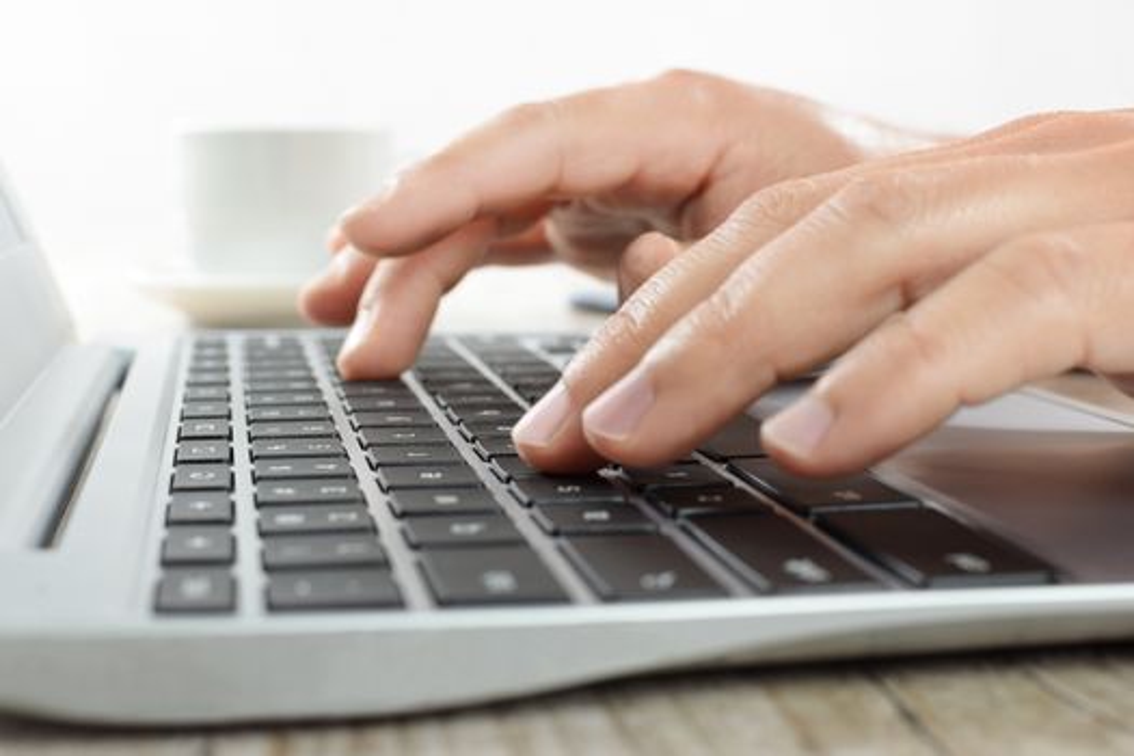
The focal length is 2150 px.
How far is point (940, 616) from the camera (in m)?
0.397
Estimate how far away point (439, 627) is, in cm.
38.2
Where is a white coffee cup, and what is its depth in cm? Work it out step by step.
Location: (275, 193)
Endpoints: (189, 225), (392, 152)
Size in pixels = sqrt((392 - 189)**2 + (225 - 152)**2) = 216 px
Physical size ~ 8.4 cm
Depth = focal length * physical size / size in pixels = 2150 * 8.4 / 216 = 83.6 cm
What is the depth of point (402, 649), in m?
0.382
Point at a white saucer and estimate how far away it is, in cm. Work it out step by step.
Location: (223, 297)
Endpoints: (130, 279), (297, 307)
Size in pixels = sqrt((297 - 130)**2 + (307 - 279)**2) = 169 px
Physical size ~ 6.2 cm
Depth = focal length * physical size / size in pixels = 2150 * 6.2 / 169 = 78.9 cm
